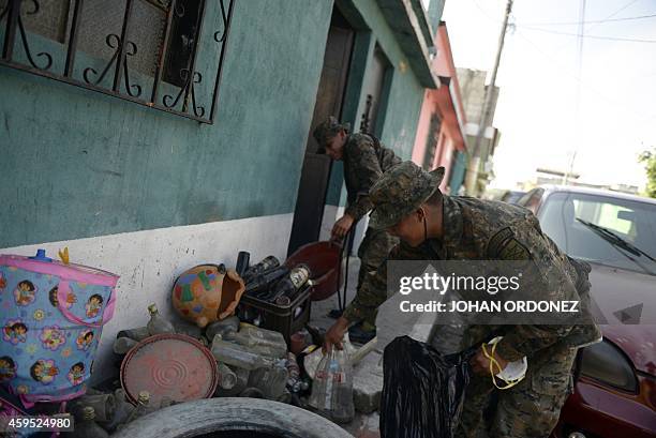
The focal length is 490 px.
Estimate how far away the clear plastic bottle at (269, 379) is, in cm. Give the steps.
Opposite edges: (277, 359), (277, 400)
Physical span ≈ 23.1 cm
Apparent span = 400 − 359 = 41 px
Distance from the camera = focal length × physical span / apparent span = 490 × 23.1 / 41 = 276.1 cm
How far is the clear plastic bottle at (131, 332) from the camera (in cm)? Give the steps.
Opposite edges: (116, 338), (148, 331)
Physical span ≈ 18.4 cm
Apparent span = √((148 − 116)² + (338 − 331)²) = 33 px
Distance from the camera = focal length × physical span / apparent span = 490 × 18.4 / 33 = 273.2 cm
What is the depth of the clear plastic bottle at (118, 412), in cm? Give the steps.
Opposite edges: (120, 388), (114, 431)
Physical span ≈ 19.4 cm
Apparent span = √((120 − 114)² + (431 − 388)²) = 43 px
Distance from the camera = focal length × physical span / apparent span = 490 × 19.4 / 43 = 221.1 cm
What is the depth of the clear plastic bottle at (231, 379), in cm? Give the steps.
Opposite edges: (217, 381), (247, 381)
Physical span ≈ 16.5 cm
Apparent span = 247 − 217 = 30 px
Distance from the camera = focal length × physical span / apparent span = 490 × 16.5 / 30 = 269.5 cm
